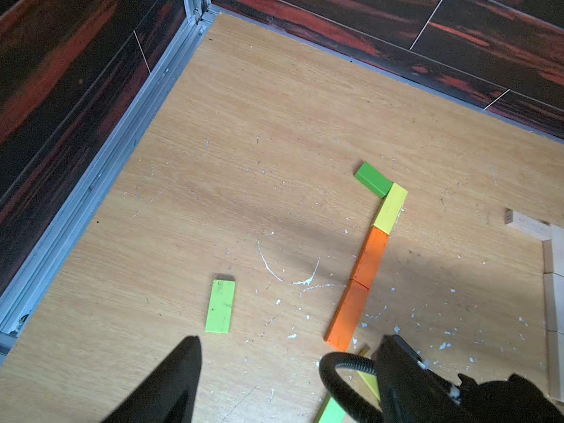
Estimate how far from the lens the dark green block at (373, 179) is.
Close to 40.6 centimetres.
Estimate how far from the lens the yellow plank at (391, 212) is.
Close to 39.3 centimetres.
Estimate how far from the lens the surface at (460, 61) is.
Close to 47.9 centimetres.
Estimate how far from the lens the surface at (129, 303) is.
Close to 30.8 centimetres.
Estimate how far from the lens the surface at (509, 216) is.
Close to 43.0 centimetres.
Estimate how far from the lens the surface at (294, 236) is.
Close to 36.9 centimetres.
